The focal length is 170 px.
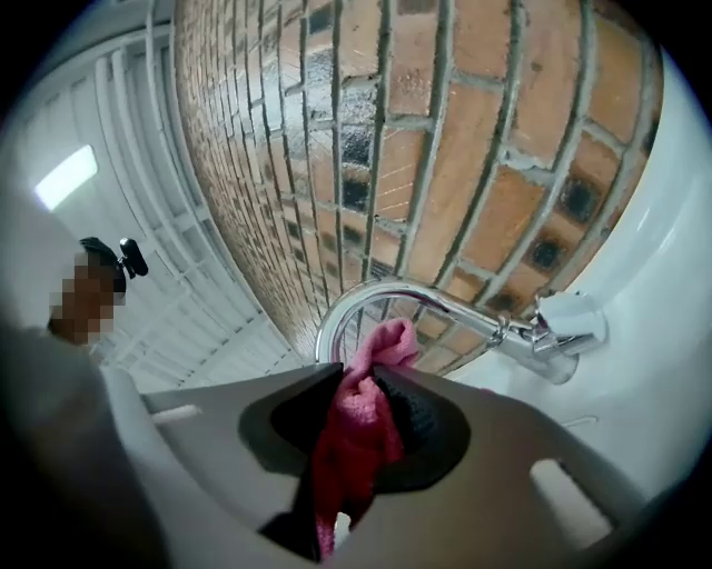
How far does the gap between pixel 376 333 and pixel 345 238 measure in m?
0.217

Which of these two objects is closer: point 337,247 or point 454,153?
point 454,153

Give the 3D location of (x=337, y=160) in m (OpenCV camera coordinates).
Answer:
(-0.028, -0.170, 0.204)

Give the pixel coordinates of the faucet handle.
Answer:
(567,320)

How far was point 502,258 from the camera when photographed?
15.3 cm

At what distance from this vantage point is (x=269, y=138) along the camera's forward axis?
0.240 metres

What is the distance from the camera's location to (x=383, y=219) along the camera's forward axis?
0.734ft

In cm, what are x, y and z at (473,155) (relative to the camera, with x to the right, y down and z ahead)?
(10.7, -11.8, 11.5)

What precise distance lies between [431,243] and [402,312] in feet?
0.537

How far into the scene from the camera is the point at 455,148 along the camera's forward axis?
0.121 meters

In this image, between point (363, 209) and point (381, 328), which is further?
point (363, 209)

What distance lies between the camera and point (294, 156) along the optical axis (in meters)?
0.239

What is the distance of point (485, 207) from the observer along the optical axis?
137 millimetres

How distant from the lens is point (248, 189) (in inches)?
15.93

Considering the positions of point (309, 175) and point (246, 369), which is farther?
point (246, 369)

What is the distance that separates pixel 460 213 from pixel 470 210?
0.012 m

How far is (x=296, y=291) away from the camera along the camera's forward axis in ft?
2.132

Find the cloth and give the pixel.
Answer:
[362,418]

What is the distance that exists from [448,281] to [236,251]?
1283 mm
